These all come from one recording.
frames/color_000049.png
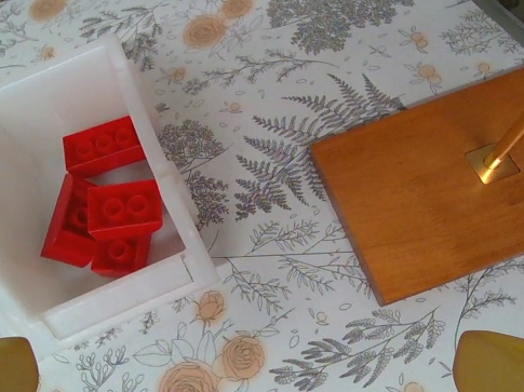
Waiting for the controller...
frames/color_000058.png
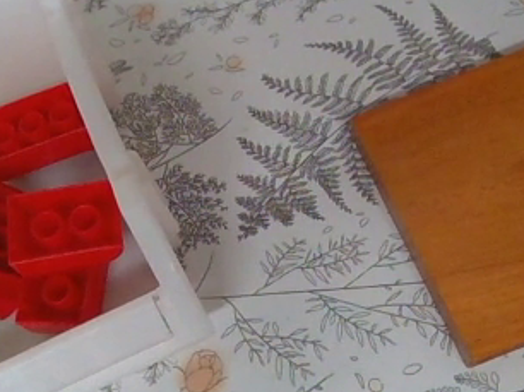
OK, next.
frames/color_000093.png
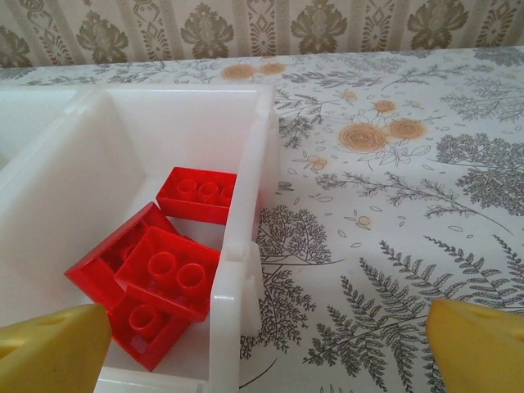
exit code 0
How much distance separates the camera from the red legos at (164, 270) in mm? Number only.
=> 156
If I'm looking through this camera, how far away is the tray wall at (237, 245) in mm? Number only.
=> 121
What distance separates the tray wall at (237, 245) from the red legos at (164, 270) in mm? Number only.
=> 55
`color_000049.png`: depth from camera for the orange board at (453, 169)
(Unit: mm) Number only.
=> 287
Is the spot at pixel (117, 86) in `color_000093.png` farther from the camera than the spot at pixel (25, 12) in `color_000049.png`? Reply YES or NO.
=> NO
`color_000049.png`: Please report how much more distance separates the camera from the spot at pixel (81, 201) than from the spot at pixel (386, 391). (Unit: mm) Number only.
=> 40
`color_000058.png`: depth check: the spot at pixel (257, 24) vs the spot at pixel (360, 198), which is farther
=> spot at pixel (257, 24)
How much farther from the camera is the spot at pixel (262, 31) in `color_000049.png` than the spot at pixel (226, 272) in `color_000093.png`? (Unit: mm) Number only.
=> 267
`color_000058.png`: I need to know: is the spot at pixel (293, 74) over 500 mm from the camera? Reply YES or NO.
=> NO
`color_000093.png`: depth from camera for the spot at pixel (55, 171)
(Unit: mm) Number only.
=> 166
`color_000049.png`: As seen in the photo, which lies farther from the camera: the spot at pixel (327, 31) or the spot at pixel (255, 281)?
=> spot at pixel (327, 31)
